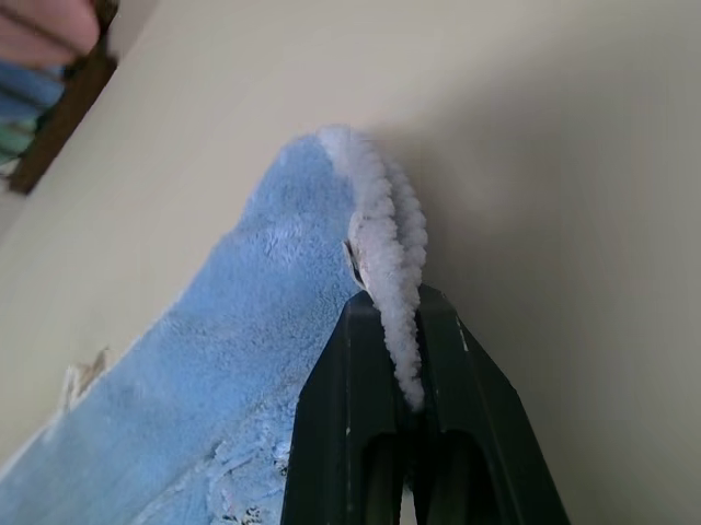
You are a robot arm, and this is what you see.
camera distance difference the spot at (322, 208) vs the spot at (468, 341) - 4 cm
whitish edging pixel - (387, 256)
